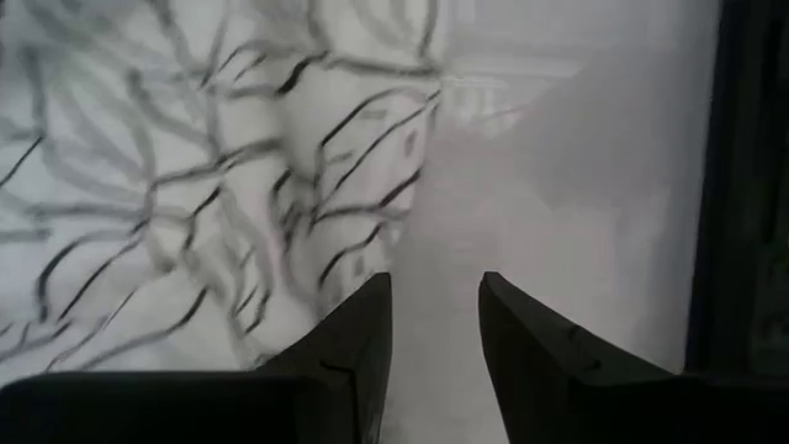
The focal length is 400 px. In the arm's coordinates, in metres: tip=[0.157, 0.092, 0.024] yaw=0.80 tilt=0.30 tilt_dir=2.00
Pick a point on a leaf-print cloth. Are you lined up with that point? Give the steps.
Leaf-print cloth: pixel (217, 122)
Where the gripper would land: (416, 269)
Error right in the picture ≈ -0.066 m
Error up in the picture ≈ 0.049 m
Picture right, in the arm's axes = (cos(yaw), sin(yaw)) = (cos(0.80), sin(0.80)) = (0.697, 0.717)
Picture up, in the arm's axes = (-sin(yaw), cos(yaw)) = (-0.717, 0.697)
Move = error right * picture right + error up * picture up = -0.066 * (0.697, 0.717) + 0.049 * (-0.717, 0.697) = (-0.081, -0.013) m
Goal = tip + move = (0.157, 0.092) + (-0.081, -0.013) = (0.076, 0.079) m
Distance to move = sqrt((-0.081)^2 + (-0.013)^2) = 0.082 m
Lined up (within 0.02 m)? 0.082 >= 0.02, so no
